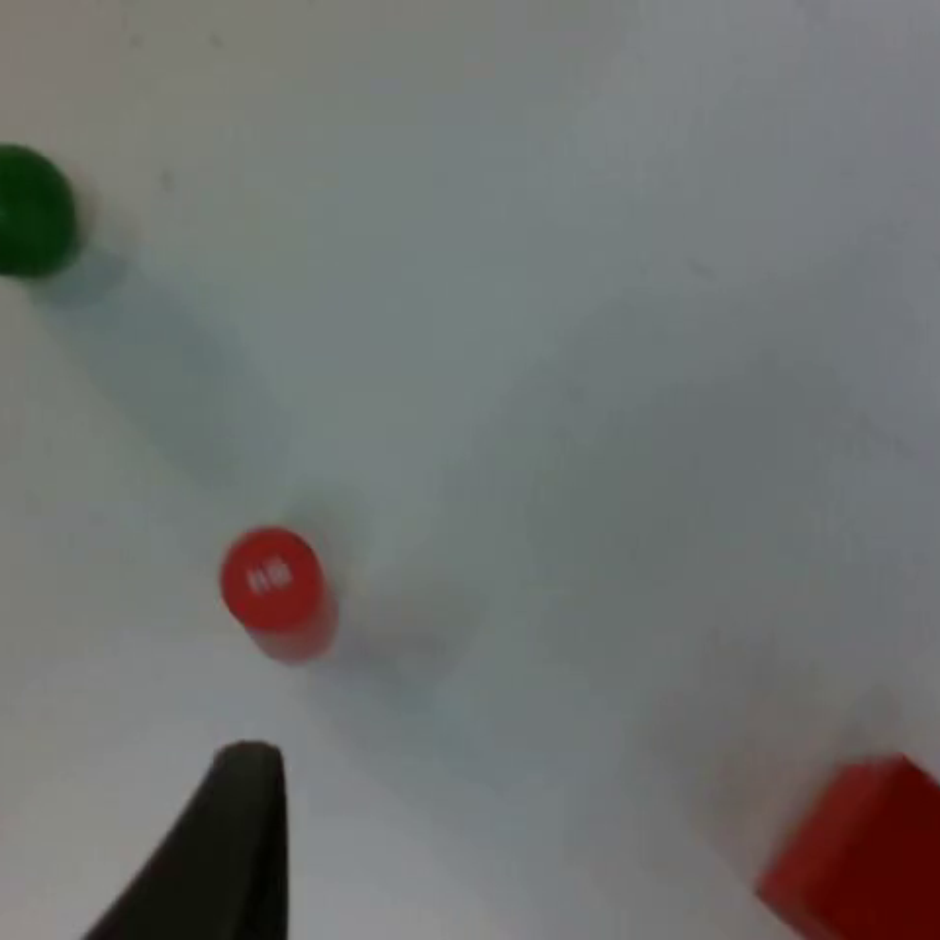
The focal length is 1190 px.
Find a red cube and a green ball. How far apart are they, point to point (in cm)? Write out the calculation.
Red cube: at (872, 866), depth ~ 31.0 cm
Green ball: at (10, 210), depth ~ 38.7 cm
Offset across the image ~ 30.7 cm
Depth offset = 38.7 - 31.0 = 7.7 cm
Straight-line distance = sqrt(offset across the image**2 + depth offset**2) = sqrt(30.7**2 + 7.7**2) = 31.7 cm
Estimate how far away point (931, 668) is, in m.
0.370
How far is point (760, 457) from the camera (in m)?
0.392
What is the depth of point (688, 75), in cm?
43.4
